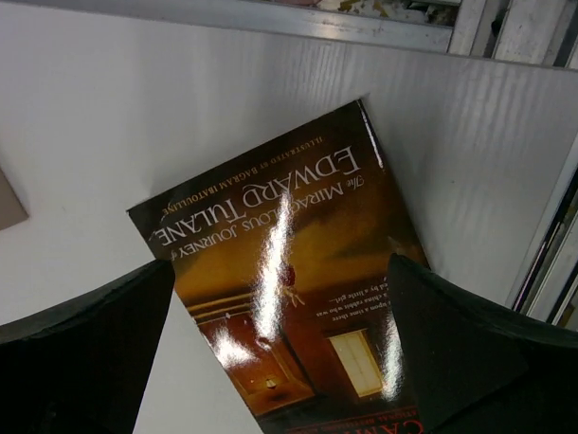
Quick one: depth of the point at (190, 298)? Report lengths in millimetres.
209mm.
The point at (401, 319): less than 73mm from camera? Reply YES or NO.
NO.
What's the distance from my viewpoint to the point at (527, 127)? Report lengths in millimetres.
158mm.
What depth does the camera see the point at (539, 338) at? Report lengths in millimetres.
68mm.
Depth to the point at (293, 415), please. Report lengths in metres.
0.226m.
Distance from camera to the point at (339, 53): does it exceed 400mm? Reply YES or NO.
NO.
